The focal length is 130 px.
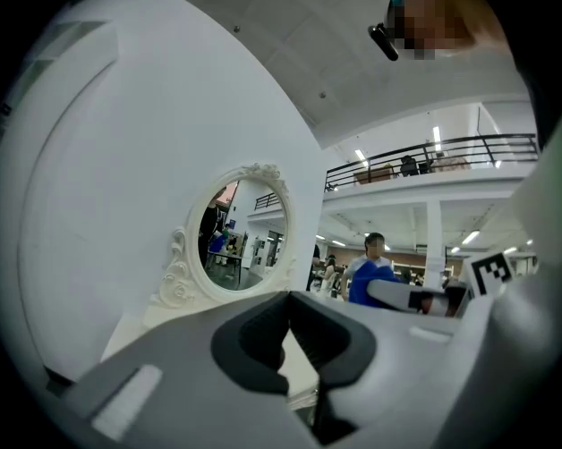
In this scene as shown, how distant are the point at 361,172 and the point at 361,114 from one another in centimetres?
181.7

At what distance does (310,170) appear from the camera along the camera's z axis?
0.957 meters

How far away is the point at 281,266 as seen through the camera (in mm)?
734

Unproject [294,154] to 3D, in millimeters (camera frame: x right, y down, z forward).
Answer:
(93, -483, 859)

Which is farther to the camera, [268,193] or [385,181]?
[385,181]

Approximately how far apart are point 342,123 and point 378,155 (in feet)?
5.354

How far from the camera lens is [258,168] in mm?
632

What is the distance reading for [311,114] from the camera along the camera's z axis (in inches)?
147.49

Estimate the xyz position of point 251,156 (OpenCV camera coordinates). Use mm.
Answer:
(-155, -356, 661)

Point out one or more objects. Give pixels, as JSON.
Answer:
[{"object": "mirror", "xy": [239, 234]}]

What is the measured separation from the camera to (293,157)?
851 mm

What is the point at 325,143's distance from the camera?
157.76 inches

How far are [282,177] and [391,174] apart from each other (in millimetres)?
2981

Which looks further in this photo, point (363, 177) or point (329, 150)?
point (329, 150)

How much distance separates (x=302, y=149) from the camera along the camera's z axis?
0.912 m

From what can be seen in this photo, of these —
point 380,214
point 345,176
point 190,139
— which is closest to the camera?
point 190,139

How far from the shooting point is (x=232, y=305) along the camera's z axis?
80 mm

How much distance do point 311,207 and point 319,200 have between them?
10.8cm
